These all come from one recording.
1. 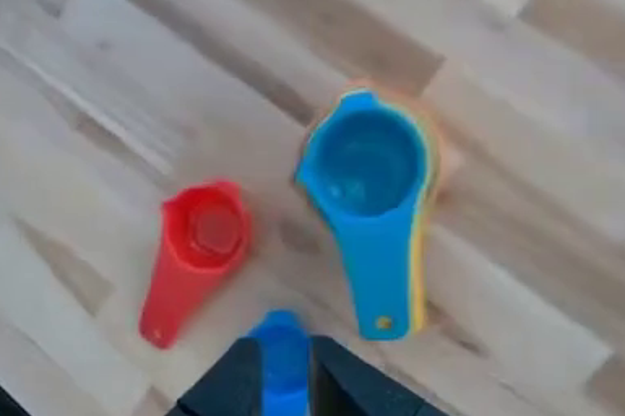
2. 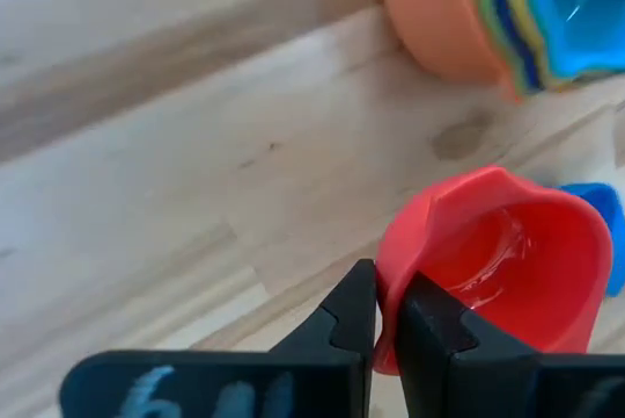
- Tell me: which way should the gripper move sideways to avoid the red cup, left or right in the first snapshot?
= right
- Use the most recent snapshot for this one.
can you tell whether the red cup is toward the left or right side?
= right
